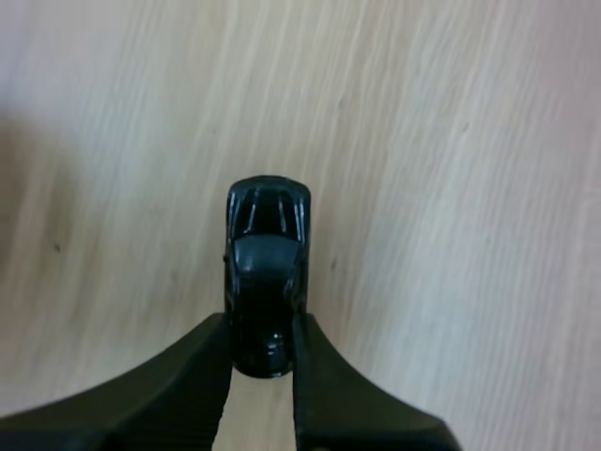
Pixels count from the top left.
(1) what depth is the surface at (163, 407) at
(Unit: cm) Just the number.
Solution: 6.4
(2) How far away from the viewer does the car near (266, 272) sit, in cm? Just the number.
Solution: 11.2
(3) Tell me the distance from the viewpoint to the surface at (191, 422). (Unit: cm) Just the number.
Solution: 7.9
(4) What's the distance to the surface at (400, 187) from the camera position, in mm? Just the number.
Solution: 151
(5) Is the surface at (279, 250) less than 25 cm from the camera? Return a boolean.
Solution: true
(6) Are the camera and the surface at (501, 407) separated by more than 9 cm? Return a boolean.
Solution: true
